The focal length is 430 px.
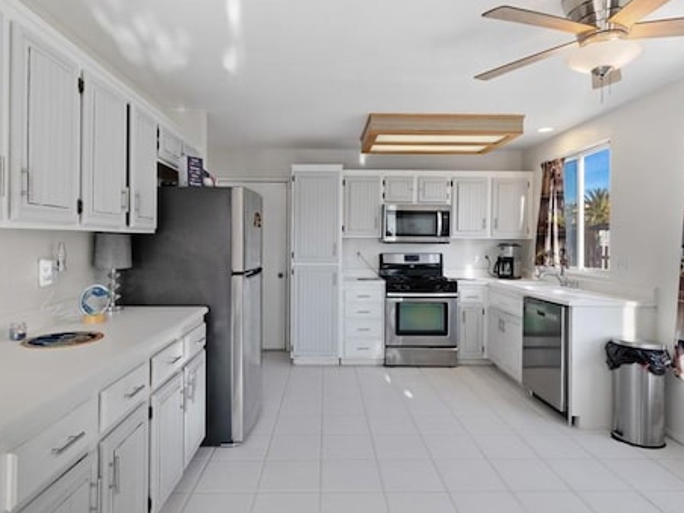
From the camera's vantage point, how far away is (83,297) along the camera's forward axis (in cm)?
223

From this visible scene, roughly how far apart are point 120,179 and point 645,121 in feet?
12.1

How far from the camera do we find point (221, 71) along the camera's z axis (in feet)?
9.04

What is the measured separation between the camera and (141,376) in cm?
184

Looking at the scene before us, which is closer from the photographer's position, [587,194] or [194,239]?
[194,239]

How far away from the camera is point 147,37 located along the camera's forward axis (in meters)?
2.26

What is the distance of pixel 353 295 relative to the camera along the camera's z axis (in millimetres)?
4831

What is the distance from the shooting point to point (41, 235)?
2139mm

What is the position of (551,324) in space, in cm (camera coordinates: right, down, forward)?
(165, 53, 349)

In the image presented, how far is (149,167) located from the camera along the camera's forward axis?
8.51ft

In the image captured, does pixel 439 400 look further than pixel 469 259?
No

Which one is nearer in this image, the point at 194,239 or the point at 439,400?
the point at 194,239

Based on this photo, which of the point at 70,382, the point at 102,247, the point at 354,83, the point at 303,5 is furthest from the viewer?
the point at 354,83

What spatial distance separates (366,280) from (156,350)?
10.0 ft

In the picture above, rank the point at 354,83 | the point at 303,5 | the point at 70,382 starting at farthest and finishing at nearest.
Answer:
the point at 354,83 > the point at 303,5 > the point at 70,382

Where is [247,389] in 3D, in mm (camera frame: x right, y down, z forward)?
(-649, 902, 2975)

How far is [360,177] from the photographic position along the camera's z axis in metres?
4.95

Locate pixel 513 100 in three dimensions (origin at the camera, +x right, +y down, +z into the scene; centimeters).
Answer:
(136, -124, 343)

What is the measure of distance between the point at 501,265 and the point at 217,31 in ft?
13.7

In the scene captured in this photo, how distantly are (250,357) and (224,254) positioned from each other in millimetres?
782

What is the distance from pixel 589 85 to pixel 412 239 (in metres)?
2.39

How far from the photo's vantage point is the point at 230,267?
2787 millimetres

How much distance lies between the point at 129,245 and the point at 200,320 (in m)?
0.63
